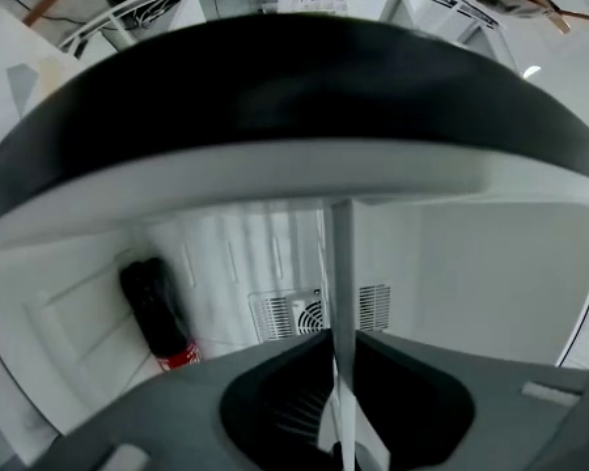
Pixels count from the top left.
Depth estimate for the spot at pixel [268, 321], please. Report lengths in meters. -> 0.275
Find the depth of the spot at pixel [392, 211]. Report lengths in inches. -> 9.2
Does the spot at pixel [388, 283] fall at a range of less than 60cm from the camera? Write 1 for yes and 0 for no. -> 1
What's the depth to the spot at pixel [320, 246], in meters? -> 0.248
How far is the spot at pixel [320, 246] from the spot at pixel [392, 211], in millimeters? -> 106
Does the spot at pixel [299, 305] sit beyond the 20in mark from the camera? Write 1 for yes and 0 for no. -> 0
